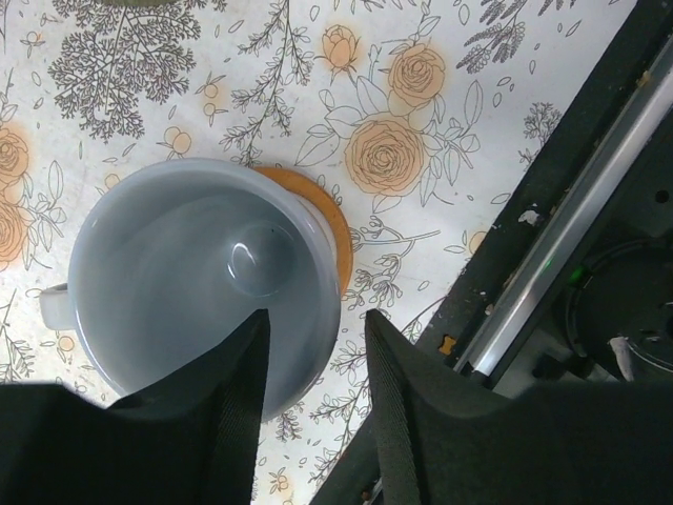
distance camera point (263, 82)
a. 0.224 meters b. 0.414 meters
a
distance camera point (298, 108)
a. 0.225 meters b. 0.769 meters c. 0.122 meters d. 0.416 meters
a
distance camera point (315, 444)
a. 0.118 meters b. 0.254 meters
b
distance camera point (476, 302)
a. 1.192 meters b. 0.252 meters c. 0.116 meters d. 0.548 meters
b
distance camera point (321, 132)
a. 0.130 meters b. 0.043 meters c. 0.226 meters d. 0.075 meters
c
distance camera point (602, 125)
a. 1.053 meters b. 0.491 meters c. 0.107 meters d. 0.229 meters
d
